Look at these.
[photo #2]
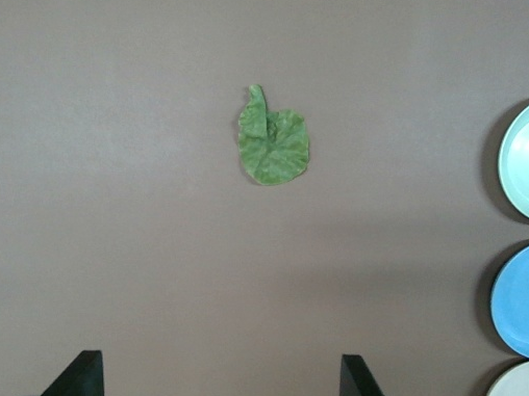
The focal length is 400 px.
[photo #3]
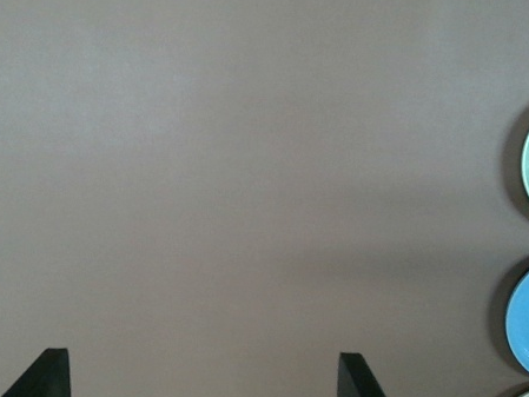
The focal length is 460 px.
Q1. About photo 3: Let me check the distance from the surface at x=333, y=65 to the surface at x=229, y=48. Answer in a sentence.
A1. From the surface at x=333, y=65 to the surface at x=229, y=48 it is 13.9 centimeters.

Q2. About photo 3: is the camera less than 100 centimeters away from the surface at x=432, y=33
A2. yes

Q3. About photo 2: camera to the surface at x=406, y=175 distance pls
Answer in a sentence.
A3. The surface at x=406, y=175 sits 63.4 centimeters from the camera.

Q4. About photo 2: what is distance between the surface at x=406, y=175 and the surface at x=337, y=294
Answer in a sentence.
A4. The real-world distance between the surface at x=406, y=175 and the surface at x=337, y=294 is approximately 21.5 centimeters.

